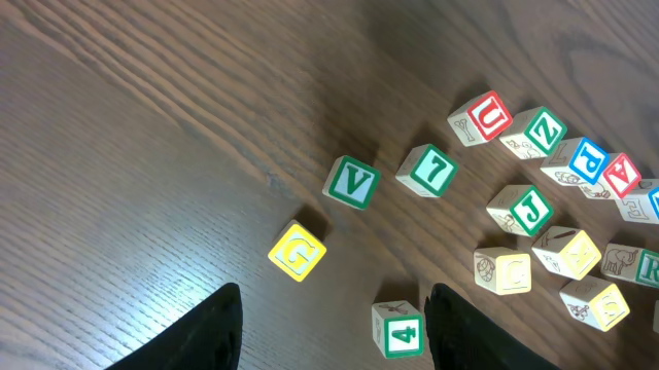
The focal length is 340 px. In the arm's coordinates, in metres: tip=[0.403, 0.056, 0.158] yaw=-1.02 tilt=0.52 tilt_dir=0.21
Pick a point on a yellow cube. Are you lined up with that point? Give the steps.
Yellow cube: at (299, 251)
Spot straight below the gripper: (292, 240)
Gap right in the image: about 0.005 m
Gap up in the image: about -0.008 m
Image right, in the arm's axes = (cos(yaw), sin(yaw)) = (cos(-1.02), sin(-1.02)) = (0.523, -0.852)
Image up, in the arm's axes = (-sin(yaw), cos(yaw)) = (0.852, 0.523)
Move = gap right * image right + gap up * image up = 0.005 * (0.523, -0.852) + (-0.008) * (0.852, 0.523) = (-0.004, -0.008) m
New position = tip + move = (0.403, 0.056) + (-0.004, -0.008) = (0.399, 0.048) m
Distance to move = sqrt((-0.004)^2 + (-0.008)^2) = 0.009 m
Lined up (within 0.02 m)? 0.009 < 0.02, so yes
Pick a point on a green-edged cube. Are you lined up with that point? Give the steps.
Green-edged cube: at (428, 170)
Spot straight below the gripper: (292, 240)
Gap right in the image: about 0.099 m
Gap up in the image: about 0.051 m
Image right, in the arm's axes = (cos(yaw), sin(yaw)) = (cos(-1.02), sin(-1.02)) = (0.523, -0.852)
Image up, in the arm's axes = (-sin(yaw), cos(yaw)) = (0.852, 0.523)
Move = gap right * image right + gap up * image up = 0.099 * (0.523, -0.852) + 0.051 * (0.852, 0.523) = (0.095, -0.058) m
New position = tip + move = (0.403, 0.056) + (0.095, -0.058) = (0.498, -0.002) m
Distance to move = sqrt(0.095^2 + (-0.058)^2) = 0.111 m
Lined up (within 0.02 m)? 0.111 >= 0.02, so no
